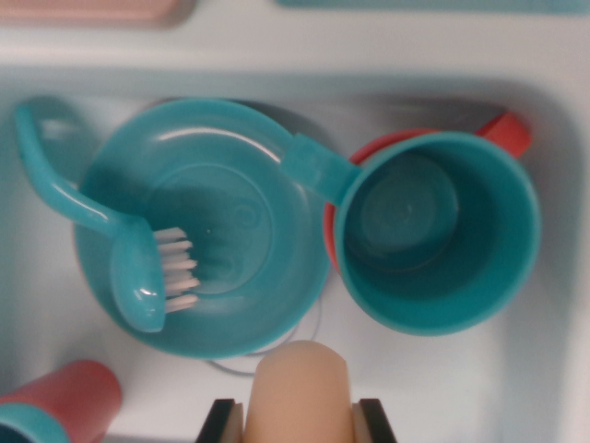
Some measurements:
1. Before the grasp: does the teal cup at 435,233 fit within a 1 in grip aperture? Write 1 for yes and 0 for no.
0
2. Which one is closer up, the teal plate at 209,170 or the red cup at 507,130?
red cup
